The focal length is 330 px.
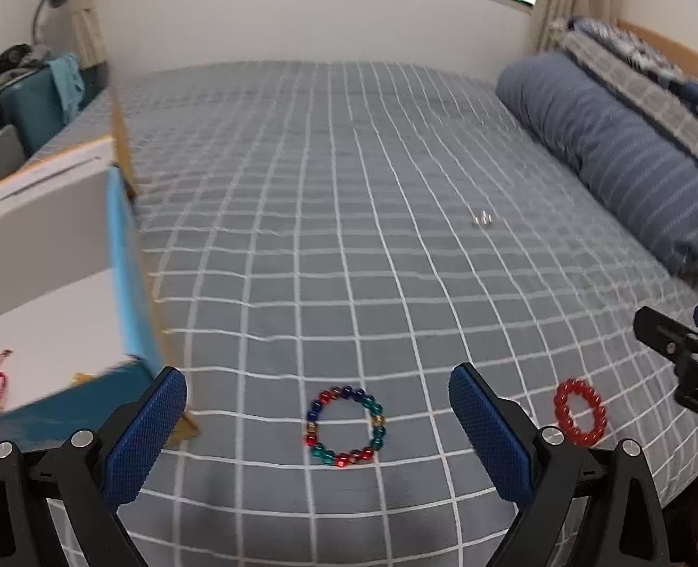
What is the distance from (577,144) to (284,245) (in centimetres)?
77.2

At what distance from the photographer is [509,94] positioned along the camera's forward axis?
86.7 centimetres

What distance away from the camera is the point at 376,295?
0.318 metres

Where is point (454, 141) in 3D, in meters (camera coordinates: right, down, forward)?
(0.251, -0.327, 0.685)

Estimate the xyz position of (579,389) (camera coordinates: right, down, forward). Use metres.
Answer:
(0.239, 0.107, 0.262)

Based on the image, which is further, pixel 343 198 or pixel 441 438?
pixel 343 198

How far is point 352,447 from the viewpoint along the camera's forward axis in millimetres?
221

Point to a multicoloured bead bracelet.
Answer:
(344, 427)

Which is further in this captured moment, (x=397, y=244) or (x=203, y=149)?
(x=203, y=149)

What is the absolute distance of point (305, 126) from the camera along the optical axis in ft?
2.146

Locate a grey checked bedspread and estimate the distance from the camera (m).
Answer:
[319, 208], 0.422 m

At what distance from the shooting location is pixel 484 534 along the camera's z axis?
0.168 metres

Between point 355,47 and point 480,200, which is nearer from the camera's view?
point 480,200

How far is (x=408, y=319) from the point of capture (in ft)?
0.991

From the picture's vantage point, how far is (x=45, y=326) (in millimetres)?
236

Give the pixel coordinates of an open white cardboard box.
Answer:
(26,304)

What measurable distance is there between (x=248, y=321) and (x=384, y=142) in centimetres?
49.8

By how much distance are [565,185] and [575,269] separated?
0.344 m

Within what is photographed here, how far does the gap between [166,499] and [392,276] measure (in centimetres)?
29.0

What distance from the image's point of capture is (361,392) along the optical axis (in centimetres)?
25.1
